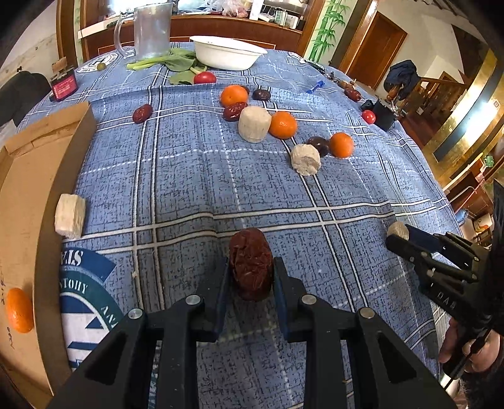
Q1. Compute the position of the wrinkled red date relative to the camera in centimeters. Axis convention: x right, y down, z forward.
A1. (0.0, 2.9, 10.7)

